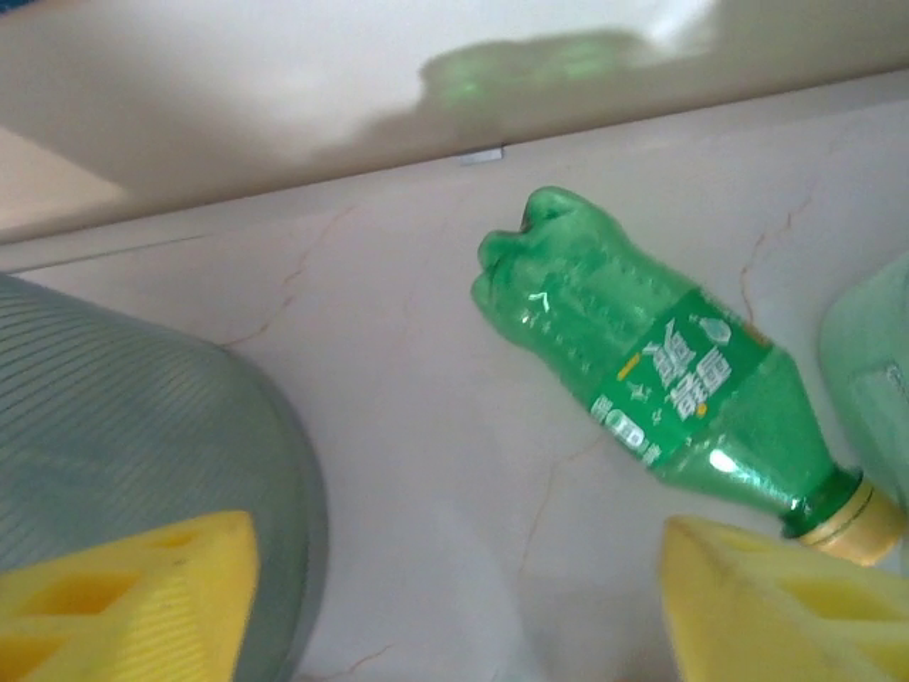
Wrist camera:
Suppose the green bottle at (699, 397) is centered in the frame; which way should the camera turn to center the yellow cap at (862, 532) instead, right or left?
right

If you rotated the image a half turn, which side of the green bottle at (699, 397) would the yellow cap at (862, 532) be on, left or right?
left

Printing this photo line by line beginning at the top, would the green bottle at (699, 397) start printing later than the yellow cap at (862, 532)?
no

